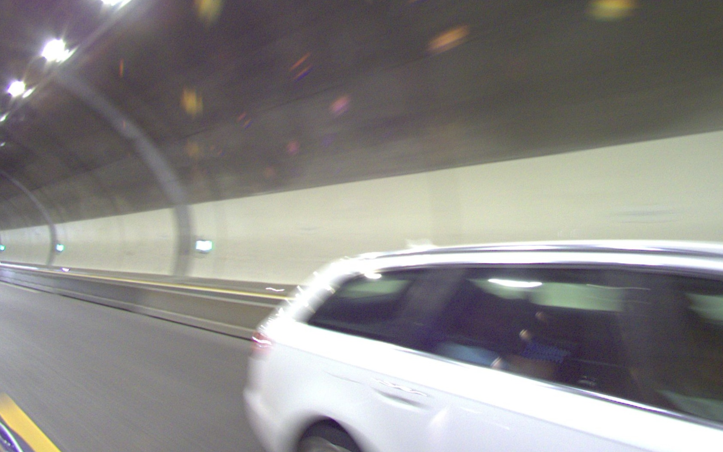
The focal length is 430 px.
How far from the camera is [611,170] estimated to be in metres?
7.98

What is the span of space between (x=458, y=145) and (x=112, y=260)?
70.8 feet

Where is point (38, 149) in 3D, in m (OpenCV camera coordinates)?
(-17.25, -3.99, 22.85)

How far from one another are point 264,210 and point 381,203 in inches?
202

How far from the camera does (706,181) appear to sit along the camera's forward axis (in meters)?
7.16

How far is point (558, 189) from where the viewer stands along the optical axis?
8619mm

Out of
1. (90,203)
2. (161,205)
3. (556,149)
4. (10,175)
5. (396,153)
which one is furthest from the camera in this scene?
(10,175)

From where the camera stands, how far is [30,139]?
22.0 metres

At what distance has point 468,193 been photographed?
9.88 m

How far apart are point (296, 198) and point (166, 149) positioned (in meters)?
6.59

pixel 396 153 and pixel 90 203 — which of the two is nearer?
pixel 396 153

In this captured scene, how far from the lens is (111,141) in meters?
18.4

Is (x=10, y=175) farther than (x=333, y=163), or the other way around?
(x=10, y=175)

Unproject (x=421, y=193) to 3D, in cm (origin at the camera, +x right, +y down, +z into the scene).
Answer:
(150, -79, 1066)

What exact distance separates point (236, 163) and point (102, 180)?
11.5 meters

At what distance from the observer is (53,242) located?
31.6 m

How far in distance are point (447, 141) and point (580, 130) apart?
2.75 m

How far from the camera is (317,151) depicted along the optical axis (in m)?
12.3

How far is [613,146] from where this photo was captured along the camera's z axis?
25.8ft

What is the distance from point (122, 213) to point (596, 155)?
22.4 meters

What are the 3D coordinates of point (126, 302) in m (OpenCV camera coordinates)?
(-5.13, 1.61, 9.30)

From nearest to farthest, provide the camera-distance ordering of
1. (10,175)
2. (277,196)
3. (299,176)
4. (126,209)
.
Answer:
(299,176) < (277,196) < (126,209) < (10,175)
